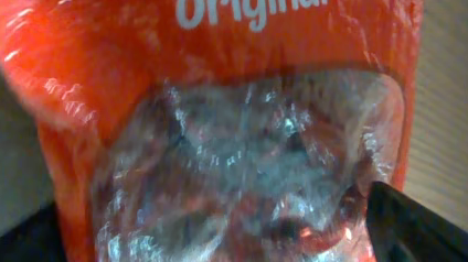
### Which way should you move, and how far in each direction, so you point directly at the packet at pixel <198, 19>?
left: 0 cm and up: 6 cm

